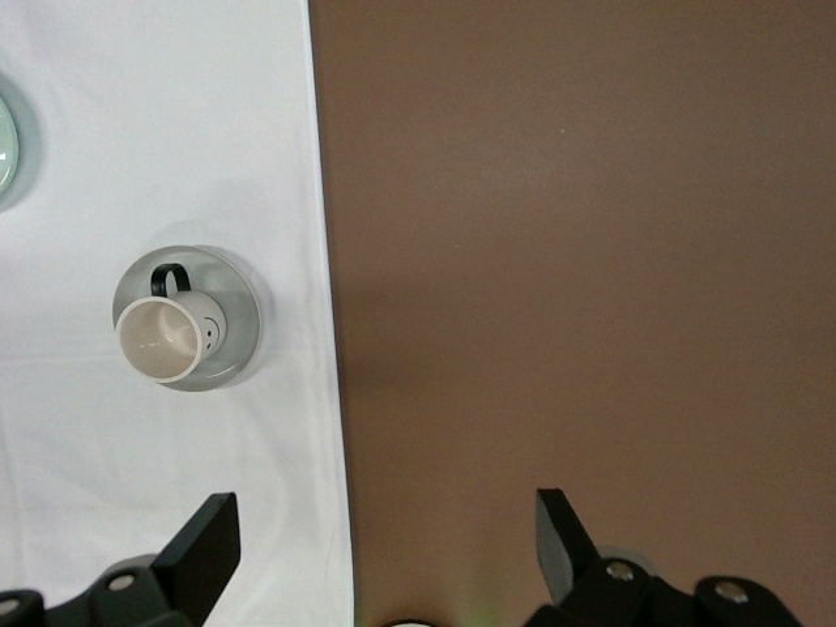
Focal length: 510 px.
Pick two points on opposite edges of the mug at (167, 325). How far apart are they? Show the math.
Physical span ≈ 11.0 cm
Opposite edges: (130, 360), (203, 293)
Span in the image = √((203 − 130)² + (360 − 293)²) = 99 px
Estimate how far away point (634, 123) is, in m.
0.58
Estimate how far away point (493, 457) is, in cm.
66.5
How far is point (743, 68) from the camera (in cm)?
56.5
